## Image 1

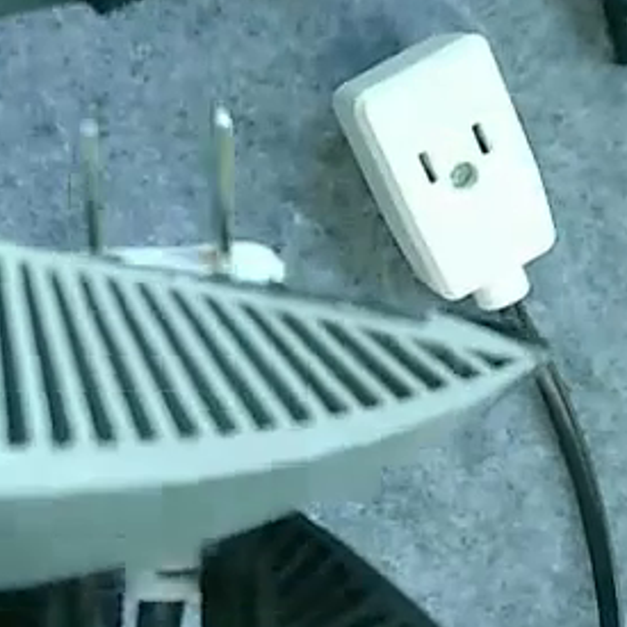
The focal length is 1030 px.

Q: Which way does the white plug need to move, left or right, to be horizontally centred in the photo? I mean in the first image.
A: left
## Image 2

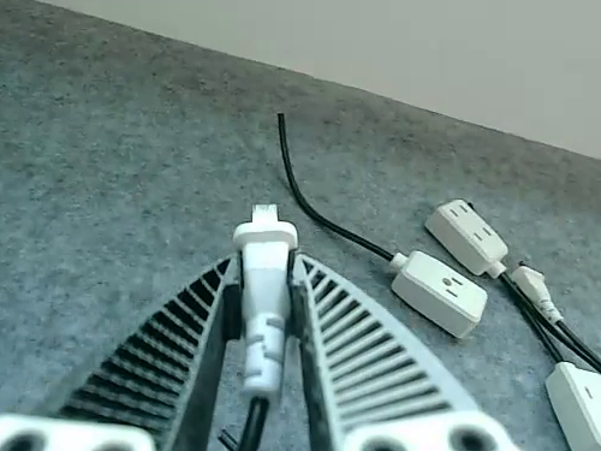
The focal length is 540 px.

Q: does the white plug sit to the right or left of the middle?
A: right
